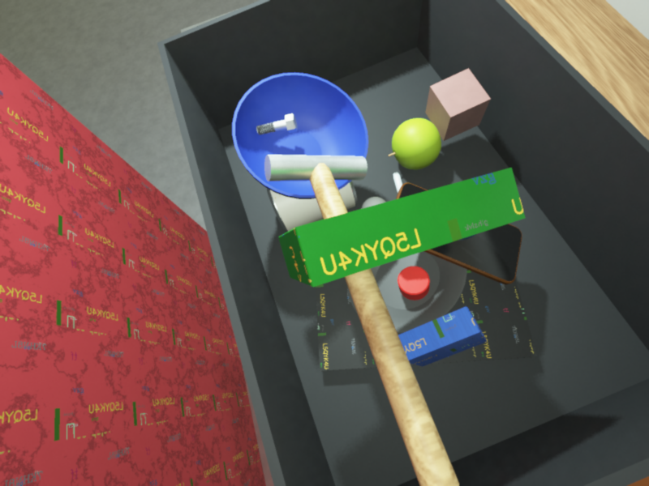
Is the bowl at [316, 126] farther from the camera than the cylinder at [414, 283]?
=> yes
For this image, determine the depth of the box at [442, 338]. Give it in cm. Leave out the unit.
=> 32.7
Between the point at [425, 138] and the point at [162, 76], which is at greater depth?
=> point at [162, 76]
